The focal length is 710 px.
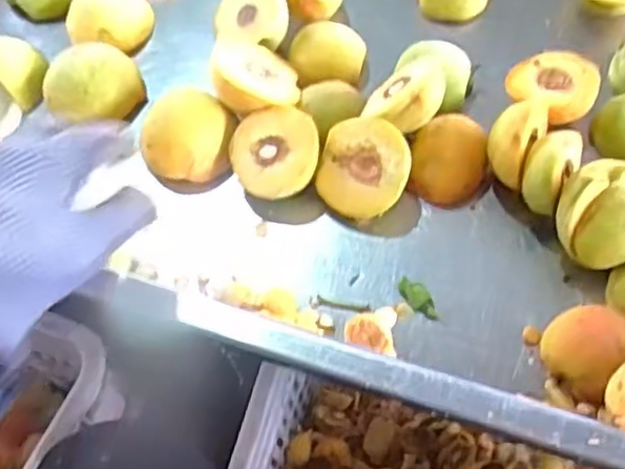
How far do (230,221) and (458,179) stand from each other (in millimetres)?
157

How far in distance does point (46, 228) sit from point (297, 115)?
0.192 meters

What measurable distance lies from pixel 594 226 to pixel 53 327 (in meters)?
0.430

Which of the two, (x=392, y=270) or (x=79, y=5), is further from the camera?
(x=79, y=5)

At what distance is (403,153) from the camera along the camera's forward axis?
1.494 ft

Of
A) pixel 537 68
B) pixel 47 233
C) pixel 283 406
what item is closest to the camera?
pixel 47 233

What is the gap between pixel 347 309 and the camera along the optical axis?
45.0cm

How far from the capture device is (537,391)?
1.364 ft

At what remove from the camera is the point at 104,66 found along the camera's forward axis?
51.3cm

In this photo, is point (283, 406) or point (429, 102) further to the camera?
point (283, 406)

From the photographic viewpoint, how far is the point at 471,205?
1.575 feet

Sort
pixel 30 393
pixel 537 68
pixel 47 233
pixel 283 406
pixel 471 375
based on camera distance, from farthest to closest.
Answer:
pixel 30 393 → pixel 283 406 → pixel 537 68 → pixel 471 375 → pixel 47 233

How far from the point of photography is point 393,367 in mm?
381

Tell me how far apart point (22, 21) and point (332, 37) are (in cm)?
24.8

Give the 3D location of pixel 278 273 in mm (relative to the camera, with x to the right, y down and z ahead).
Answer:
(-21, 26, 463)

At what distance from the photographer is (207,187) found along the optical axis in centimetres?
49.7

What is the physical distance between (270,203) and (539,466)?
33.1cm

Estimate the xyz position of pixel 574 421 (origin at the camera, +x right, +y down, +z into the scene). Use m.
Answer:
(0.137, 0.097, 0.355)

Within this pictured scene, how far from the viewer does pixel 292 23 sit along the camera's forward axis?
53.2 centimetres

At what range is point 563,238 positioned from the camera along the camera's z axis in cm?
42.8

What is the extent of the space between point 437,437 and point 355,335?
9.94 inches

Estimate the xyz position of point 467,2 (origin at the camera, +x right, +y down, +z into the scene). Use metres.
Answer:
(0.122, -0.180, 0.556)

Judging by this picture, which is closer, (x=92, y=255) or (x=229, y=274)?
(x=92, y=255)
